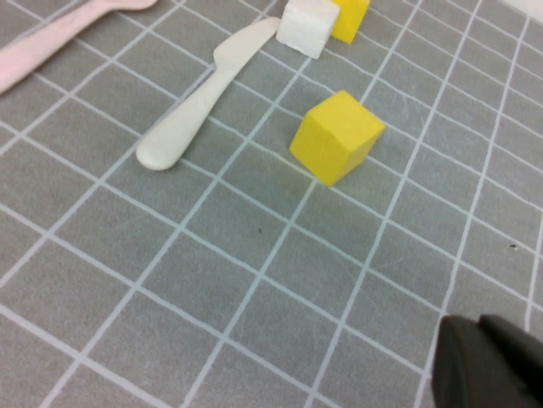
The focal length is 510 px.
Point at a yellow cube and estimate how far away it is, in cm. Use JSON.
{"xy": [338, 132], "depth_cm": 28.9}
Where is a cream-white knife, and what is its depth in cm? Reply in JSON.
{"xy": [161, 148], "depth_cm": 28.1}
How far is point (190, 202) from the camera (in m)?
0.279
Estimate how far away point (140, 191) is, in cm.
27.4
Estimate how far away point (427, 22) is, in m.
0.442
